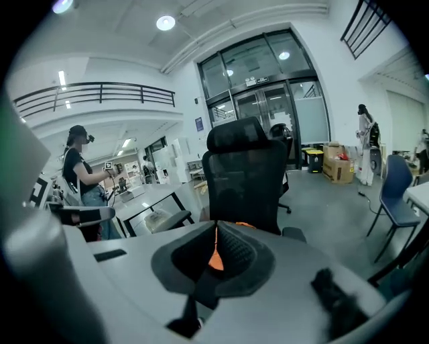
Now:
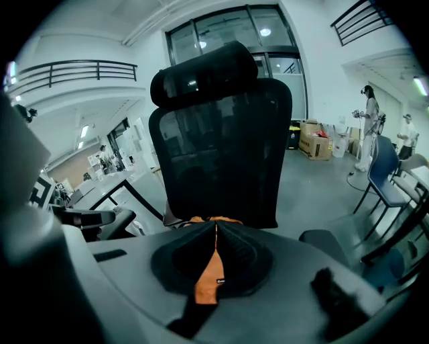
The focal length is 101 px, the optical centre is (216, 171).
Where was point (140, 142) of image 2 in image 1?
[175, 160]
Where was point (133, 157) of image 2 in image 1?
[167, 171]
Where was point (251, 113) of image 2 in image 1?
[263, 163]
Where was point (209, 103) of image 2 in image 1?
[241, 155]
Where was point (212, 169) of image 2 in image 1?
[240, 192]
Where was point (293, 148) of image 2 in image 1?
[317, 171]
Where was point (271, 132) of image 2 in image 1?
[274, 173]
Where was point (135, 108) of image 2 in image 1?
[173, 129]
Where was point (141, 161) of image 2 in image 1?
[174, 175]
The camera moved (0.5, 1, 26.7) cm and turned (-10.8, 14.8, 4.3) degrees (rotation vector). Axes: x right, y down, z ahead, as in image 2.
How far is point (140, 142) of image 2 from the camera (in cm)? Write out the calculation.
Same point in image 1: (175, 160)
Lens distortion: too large to triangulate
Depth ≈ 282.3 cm
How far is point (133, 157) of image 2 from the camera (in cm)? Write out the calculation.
Same point in image 1: (167, 171)
Lens distortion: too large to triangulate
Depth ≈ 324.4 cm
